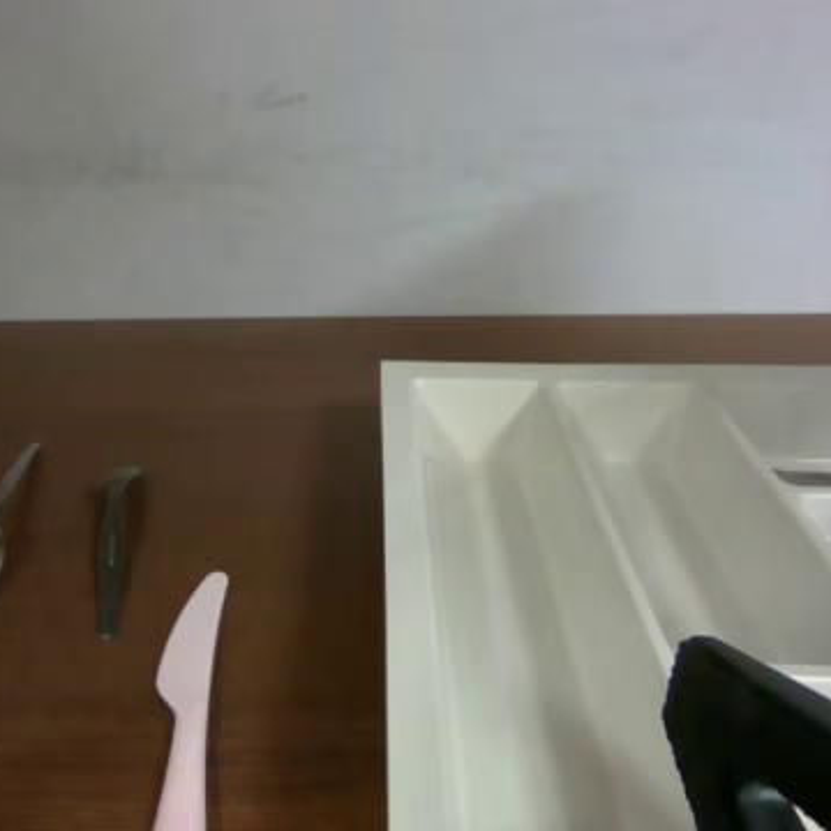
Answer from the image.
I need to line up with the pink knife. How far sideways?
For the pink knife: 0.054 m left.
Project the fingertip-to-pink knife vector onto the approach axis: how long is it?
Approx. 0.157 m.
